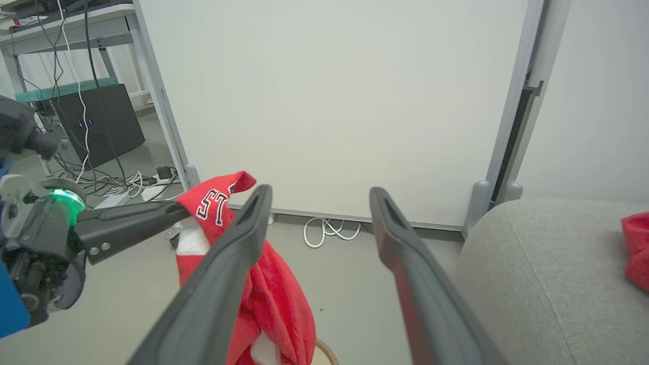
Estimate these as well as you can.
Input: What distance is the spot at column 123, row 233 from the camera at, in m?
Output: Approx. 0.151 meters
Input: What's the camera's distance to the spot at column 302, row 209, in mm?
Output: Approx. 862 millimeters
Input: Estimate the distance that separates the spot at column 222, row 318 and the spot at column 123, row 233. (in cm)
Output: Approx. 13.4 centimeters
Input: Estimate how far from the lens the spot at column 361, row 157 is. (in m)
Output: Approx. 0.714 meters
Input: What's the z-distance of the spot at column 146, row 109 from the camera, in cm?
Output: Approx. 268.8 centimeters
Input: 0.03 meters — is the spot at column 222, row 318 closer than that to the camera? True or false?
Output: False
